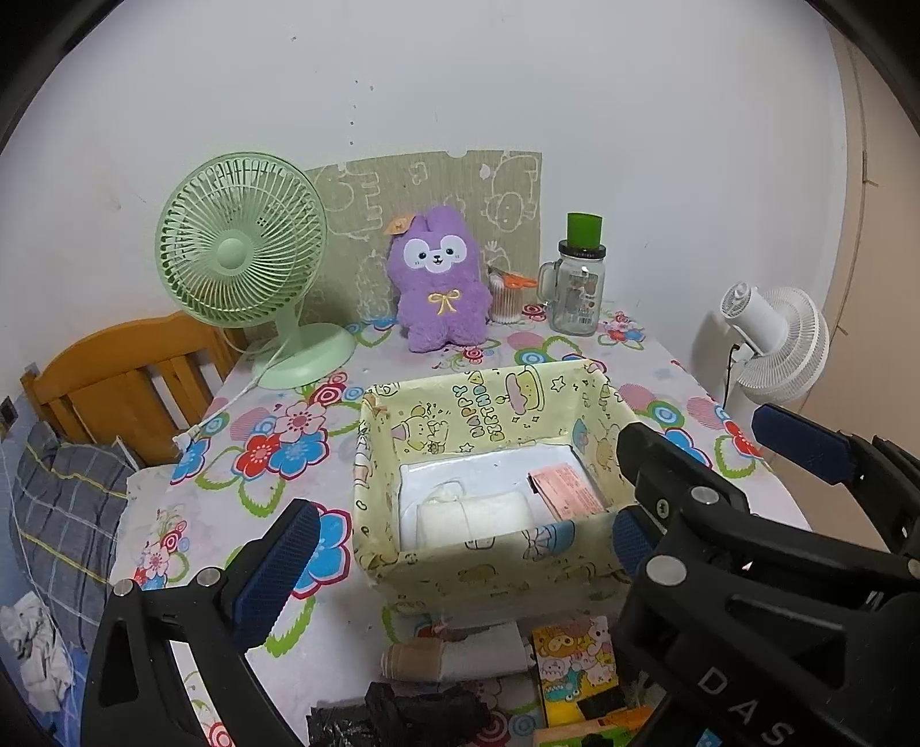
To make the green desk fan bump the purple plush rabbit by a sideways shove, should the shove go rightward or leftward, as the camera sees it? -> rightward
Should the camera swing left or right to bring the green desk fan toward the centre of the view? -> left
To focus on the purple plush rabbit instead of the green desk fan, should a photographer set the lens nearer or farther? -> farther
